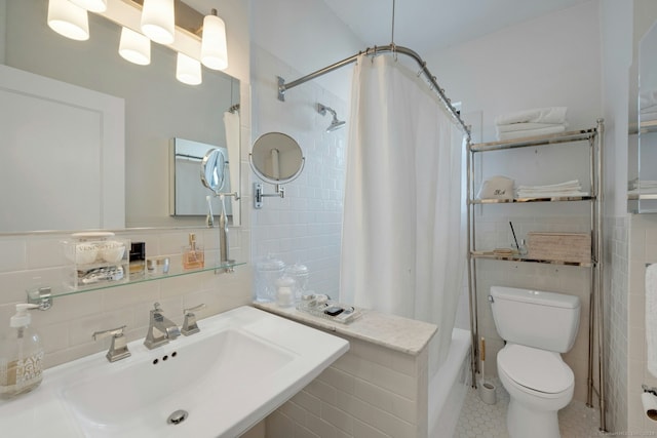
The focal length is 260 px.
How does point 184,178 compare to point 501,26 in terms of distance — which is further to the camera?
point 501,26

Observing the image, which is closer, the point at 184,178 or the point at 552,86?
the point at 184,178

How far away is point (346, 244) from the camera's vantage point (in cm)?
120

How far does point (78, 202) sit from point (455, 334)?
7.93ft

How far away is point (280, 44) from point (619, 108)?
1922mm

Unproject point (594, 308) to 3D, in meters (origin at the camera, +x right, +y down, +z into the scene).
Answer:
(1.74, 0.58, 1.71)

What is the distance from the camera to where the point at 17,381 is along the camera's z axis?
612 mm

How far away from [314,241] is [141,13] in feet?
4.49

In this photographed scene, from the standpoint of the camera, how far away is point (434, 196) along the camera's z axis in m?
1.51

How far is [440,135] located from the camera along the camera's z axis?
1595 millimetres

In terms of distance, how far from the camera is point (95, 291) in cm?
83

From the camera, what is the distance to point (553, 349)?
1.67 metres

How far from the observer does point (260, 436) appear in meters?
1.28

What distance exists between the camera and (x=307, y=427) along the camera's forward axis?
1137 millimetres

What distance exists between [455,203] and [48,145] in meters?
1.98

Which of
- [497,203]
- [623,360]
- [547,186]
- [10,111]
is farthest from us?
[497,203]

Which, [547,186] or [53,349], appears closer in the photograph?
[53,349]

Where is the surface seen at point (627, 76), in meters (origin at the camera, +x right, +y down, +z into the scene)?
(1.50, -0.72, 1.31)

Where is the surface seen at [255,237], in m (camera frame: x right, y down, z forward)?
(-0.39, 0.10, 1.38)

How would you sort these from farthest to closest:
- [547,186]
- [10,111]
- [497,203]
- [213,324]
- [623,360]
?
[497,203]
[547,186]
[623,360]
[213,324]
[10,111]

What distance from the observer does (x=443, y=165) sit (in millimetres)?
1653

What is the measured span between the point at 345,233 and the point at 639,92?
1349 mm

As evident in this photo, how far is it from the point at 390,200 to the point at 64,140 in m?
1.10
